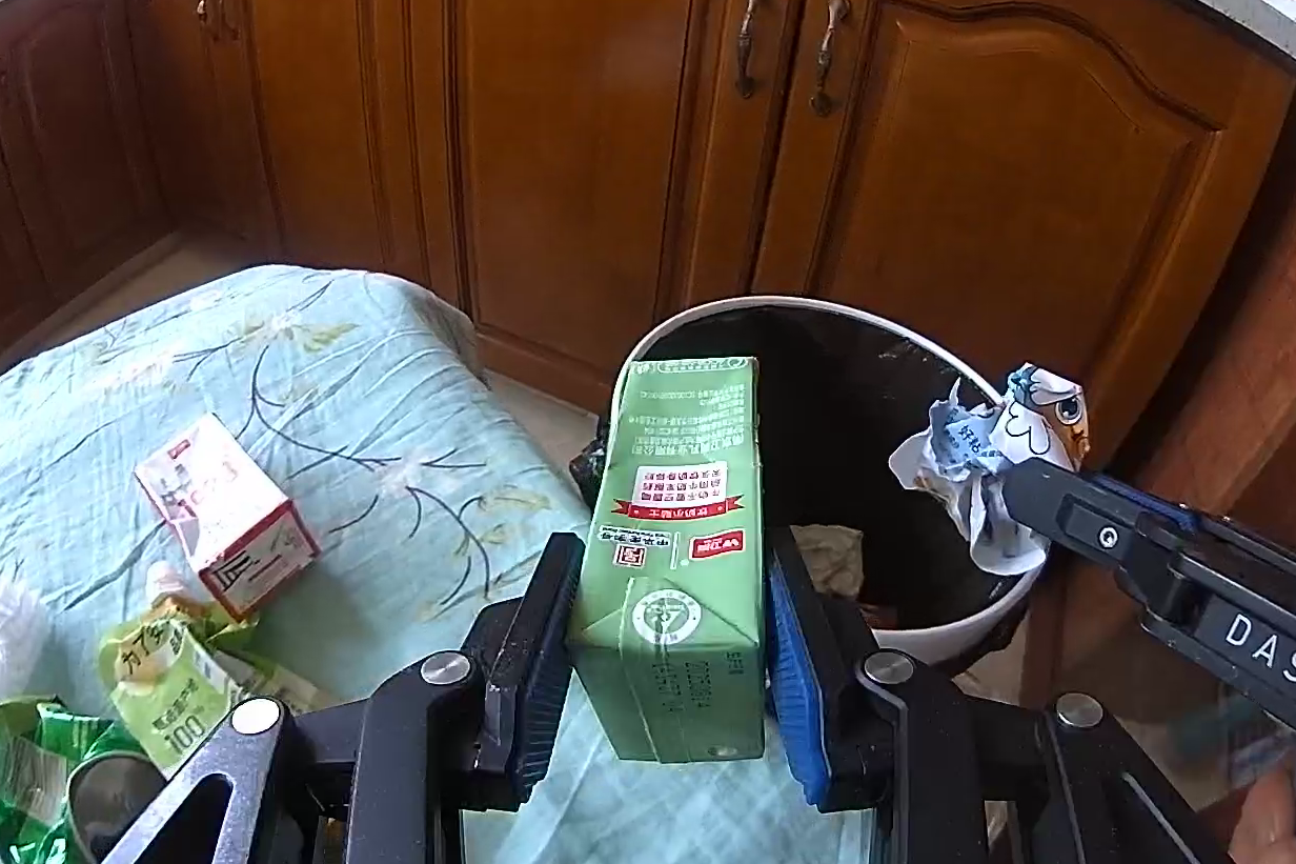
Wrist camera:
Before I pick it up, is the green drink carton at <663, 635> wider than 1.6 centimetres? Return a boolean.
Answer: true
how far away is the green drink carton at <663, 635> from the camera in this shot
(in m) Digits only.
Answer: 0.093
